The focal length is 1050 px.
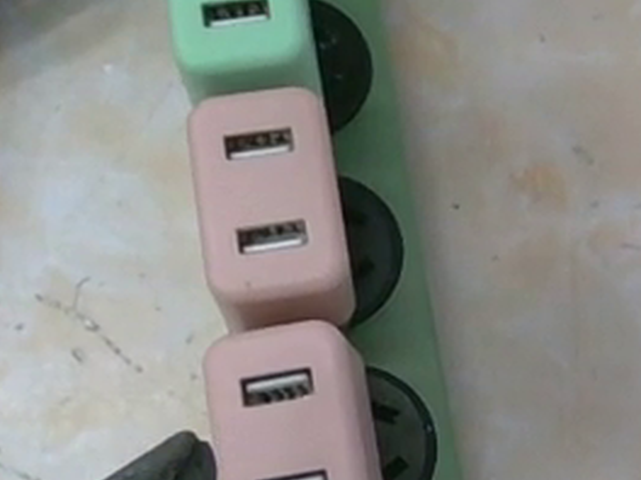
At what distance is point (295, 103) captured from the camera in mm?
198

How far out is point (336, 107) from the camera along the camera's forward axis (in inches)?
9.73

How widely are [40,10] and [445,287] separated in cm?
12.8

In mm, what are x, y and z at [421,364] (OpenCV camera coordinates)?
(23, 28, 233)

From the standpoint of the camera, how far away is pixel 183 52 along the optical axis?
20.2 centimetres

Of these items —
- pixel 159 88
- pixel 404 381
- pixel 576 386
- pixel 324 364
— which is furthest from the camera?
pixel 159 88

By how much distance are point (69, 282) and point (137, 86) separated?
0.177 ft

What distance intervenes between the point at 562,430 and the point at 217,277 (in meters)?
0.108

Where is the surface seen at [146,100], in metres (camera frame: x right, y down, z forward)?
(-0.043, -0.035, 0.283)

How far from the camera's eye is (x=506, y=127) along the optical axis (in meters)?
0.276

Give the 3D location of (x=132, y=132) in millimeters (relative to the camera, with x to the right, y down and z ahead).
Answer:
(-47, -27, 281)

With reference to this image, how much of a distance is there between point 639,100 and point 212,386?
5.96 inches

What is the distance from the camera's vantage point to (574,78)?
0.914 feet

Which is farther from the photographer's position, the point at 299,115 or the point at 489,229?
the point at 489,229

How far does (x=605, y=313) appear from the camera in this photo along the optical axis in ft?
0.856

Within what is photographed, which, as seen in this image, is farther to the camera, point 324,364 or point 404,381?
point 404,381

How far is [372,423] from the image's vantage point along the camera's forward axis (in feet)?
0.679

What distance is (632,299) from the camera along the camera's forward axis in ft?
0.859

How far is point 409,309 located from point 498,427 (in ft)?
0.142

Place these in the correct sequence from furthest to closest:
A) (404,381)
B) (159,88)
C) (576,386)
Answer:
(159,88)
(576,386)
(404,381)

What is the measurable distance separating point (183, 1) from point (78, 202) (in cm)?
8.8

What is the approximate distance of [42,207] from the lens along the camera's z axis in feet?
0.910

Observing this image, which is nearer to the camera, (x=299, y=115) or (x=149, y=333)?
(x=299, y=115)
